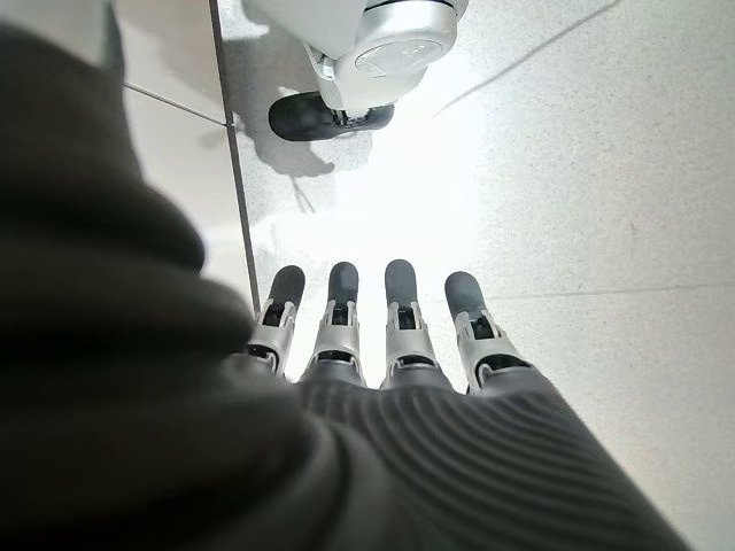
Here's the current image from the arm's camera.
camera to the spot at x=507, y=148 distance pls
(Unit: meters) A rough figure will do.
About 0.47 m

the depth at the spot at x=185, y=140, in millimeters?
About 326 mm

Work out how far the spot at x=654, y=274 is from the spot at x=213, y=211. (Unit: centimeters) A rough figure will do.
About 61 cm

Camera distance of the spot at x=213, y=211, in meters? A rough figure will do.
About 0.37 m

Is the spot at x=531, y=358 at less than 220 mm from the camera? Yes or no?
No

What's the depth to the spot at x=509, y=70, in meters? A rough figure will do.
About 0.44 m

